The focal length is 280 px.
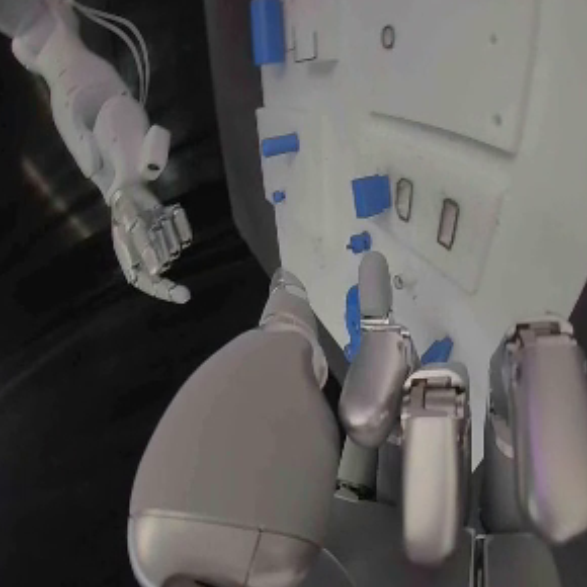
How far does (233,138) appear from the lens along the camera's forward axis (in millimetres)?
499

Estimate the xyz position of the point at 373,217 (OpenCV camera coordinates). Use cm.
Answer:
(6.0, -4.7, 20.4)

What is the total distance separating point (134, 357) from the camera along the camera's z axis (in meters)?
0.93

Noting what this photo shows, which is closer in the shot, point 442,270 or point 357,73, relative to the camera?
point 442,270

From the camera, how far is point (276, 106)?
31.6cm

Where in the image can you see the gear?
[353, 304]

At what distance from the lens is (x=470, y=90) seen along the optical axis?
4.15 inches

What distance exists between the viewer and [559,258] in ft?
0.29

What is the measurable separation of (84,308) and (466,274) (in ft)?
4.15

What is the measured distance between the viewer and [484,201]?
0.12 metres

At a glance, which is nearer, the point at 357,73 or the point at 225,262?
the point at 357,73

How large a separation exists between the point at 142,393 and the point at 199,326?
0.28 m

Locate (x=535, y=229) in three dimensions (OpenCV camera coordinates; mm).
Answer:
(112, -29, 99)

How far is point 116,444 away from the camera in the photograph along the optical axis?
78.9cm

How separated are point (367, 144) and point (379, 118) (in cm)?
1.8

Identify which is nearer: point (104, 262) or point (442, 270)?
point (442, 270)

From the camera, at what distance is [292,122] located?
271 mm

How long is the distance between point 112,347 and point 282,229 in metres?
0.89
